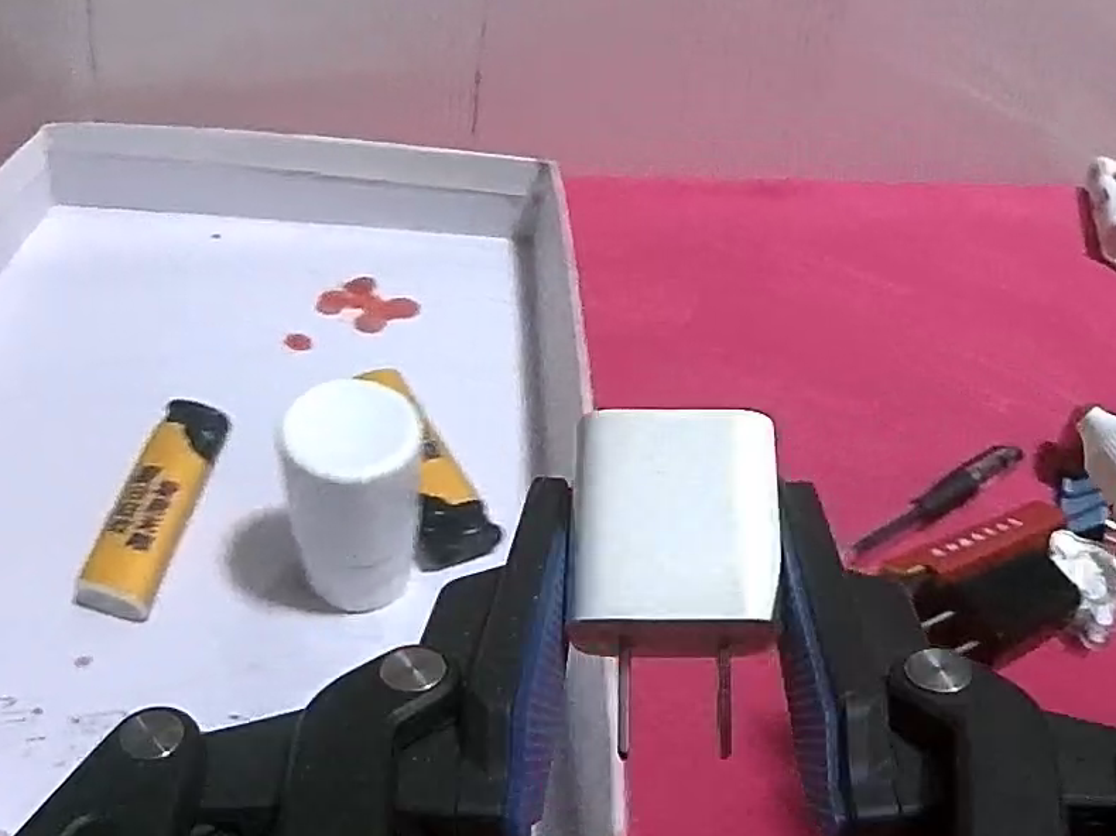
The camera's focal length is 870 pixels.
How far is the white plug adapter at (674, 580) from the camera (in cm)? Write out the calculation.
Real size: about 2.4 cm
Edge pixels: (571, 579), (779, 583)
Size in pixels = sqrt((779 - 571)^2 + (583 - 579)^2) = 208 px
Depth = focal length * real size / size in pixels = 870 * 2.4 / 208 = 10.0 cm
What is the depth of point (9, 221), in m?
0.30
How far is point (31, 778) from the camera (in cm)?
14.7
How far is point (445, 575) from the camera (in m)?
0.23
